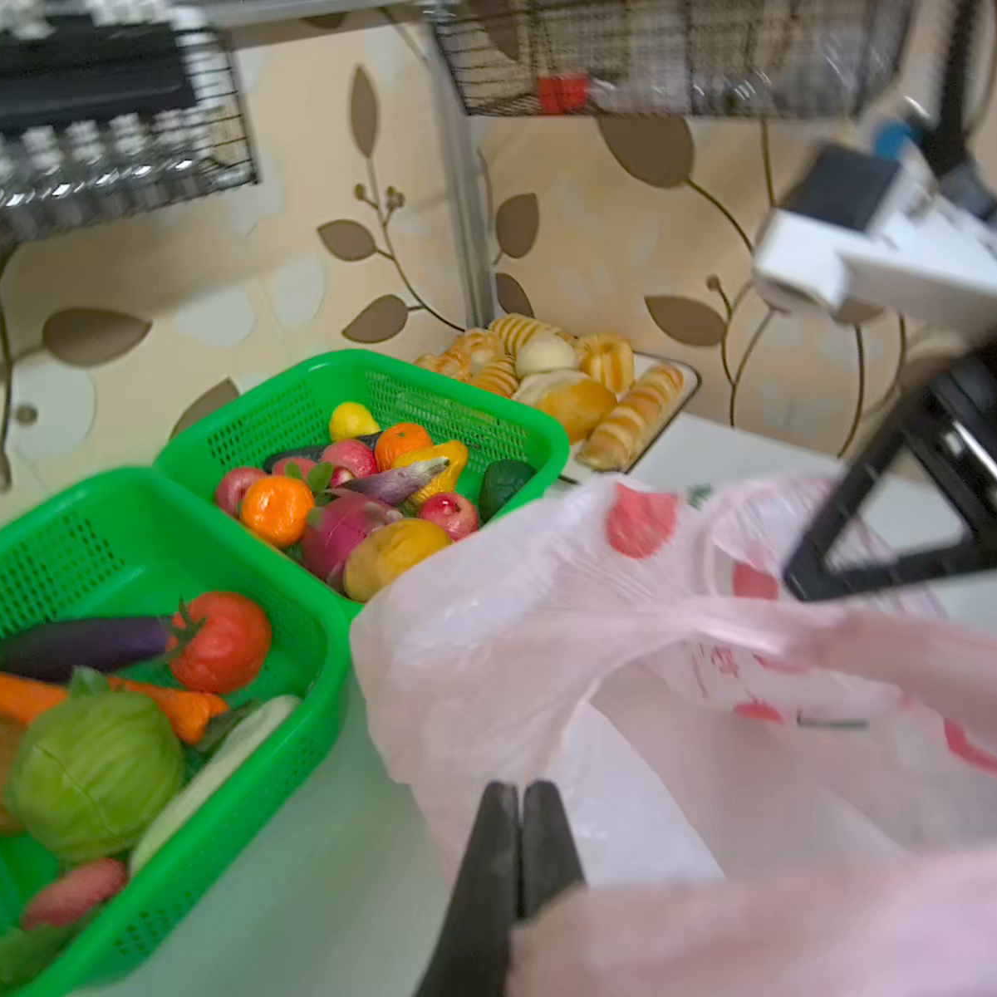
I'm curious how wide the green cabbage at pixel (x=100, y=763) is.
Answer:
About 3.6 inches across.
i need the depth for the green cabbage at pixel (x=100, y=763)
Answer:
13.0 inches.
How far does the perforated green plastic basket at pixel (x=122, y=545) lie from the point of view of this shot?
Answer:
The depth is 21.4 inches.
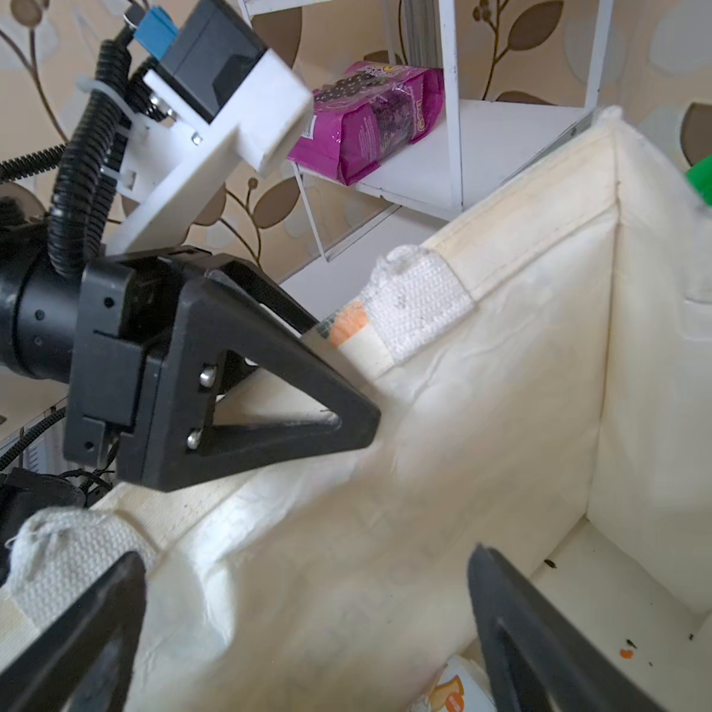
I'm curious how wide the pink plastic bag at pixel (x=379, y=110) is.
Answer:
About 4.4 inches across.
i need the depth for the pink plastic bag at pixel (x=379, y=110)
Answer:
17.0 inches.
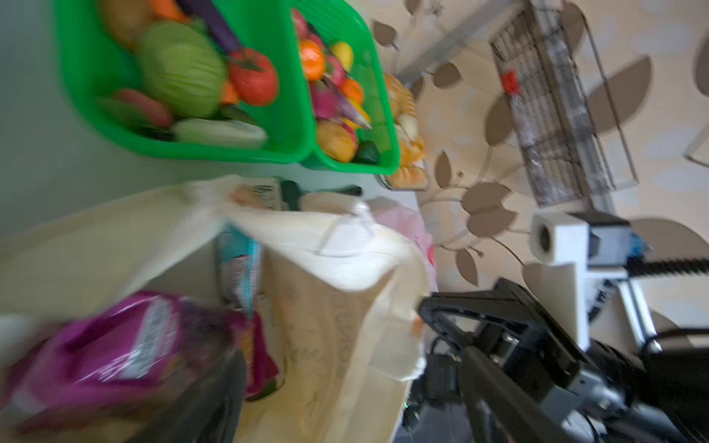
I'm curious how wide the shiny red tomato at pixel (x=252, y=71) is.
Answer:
About 2.6 inches across.
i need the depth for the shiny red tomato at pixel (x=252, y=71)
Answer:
14.6 inches.
